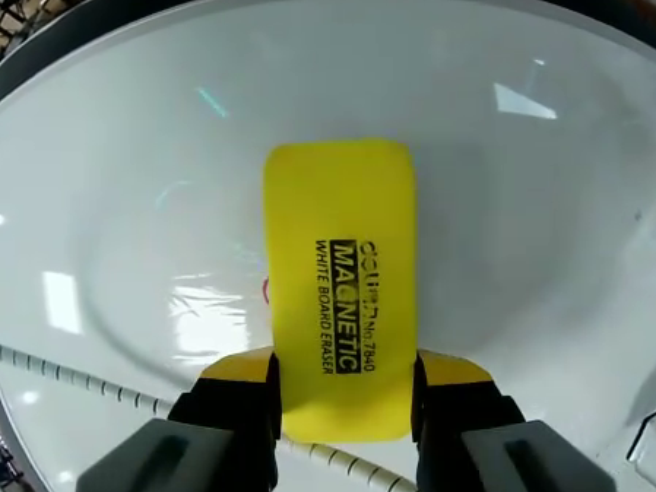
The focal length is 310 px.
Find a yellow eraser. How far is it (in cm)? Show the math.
Pixel: (341, 199)
Opposite edges: (270, 294), (413, 288)
Size in the image = sqrt((413 - 270)^2 + (294 - 288)^2) = 143 px
Real size: about 4.3 cm
Depth = focal length * real size / size in the image = 310 * 4.3 / 143 = 9.3 cm
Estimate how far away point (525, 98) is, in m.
0.124
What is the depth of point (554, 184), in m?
0.123
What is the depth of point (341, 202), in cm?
9.2
